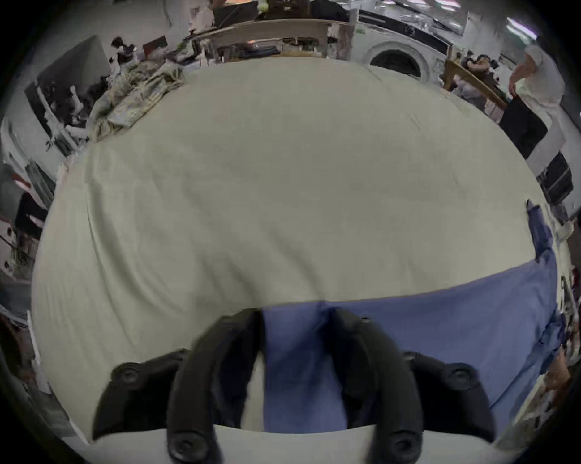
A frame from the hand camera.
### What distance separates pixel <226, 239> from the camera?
123 millimetres.

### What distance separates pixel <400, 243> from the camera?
119 millimetres.

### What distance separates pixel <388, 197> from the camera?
136 millimetres.

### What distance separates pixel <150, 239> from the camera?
125 millimetres.

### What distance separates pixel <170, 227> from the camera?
129 millimetres.

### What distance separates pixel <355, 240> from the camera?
121 millimetres.

